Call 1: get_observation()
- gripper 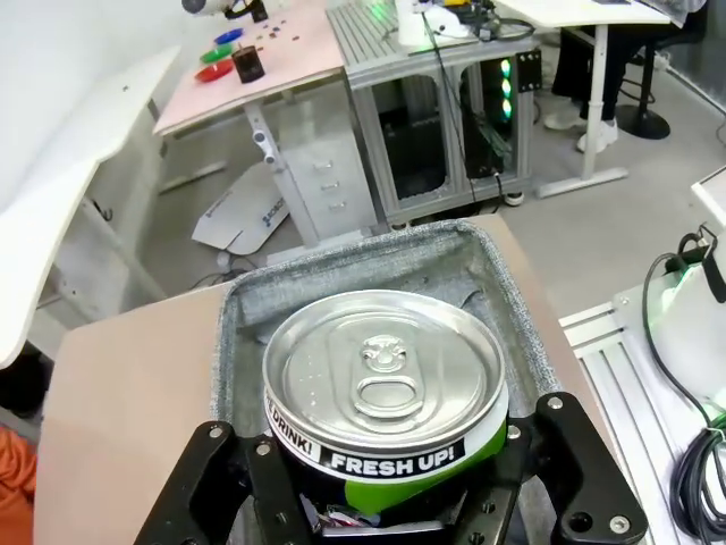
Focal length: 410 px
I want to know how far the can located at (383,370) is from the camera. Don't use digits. ten centimetres
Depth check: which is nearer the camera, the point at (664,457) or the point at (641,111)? the point at (664,457)
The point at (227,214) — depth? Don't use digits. one hundred ninety centimetres
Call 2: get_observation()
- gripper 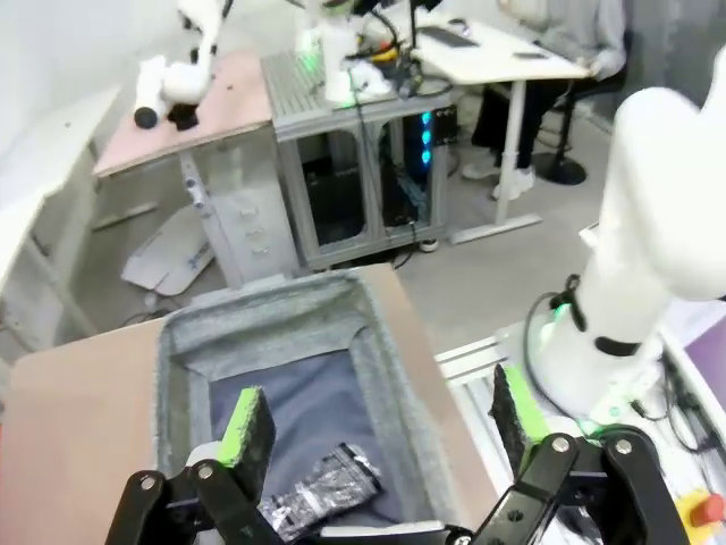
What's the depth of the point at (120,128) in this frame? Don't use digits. one hundred twenty-nine centimetres
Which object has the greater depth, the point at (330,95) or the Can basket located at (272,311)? the point at (330,95)
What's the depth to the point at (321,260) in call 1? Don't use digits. thirty-three centimetres
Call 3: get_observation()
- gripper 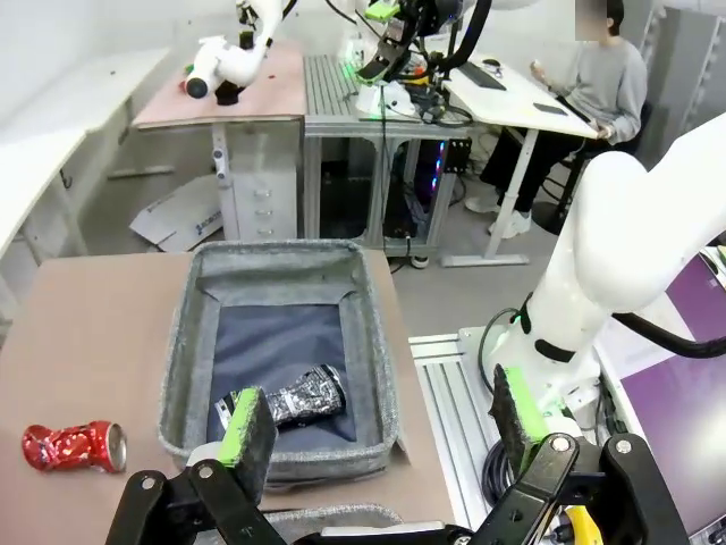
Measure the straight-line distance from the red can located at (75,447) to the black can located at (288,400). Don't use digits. twenty-four centimetres
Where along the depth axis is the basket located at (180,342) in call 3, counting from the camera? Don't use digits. forty-one centimetres
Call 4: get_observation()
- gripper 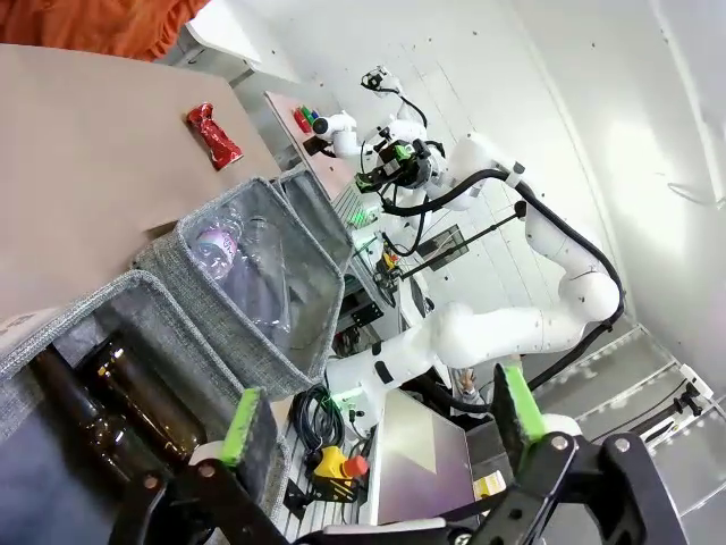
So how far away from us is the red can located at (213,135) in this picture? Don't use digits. sixty-five centimetres
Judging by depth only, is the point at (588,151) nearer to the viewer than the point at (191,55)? no
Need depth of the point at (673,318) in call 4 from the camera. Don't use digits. two hundred fifty centimetres
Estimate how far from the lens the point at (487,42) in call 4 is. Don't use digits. two hundred ninety-three centimetres
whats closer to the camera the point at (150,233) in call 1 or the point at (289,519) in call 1 the point at (289,519) in call 1
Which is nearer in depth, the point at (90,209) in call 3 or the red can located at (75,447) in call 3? the red can located at (75,447) in call 3
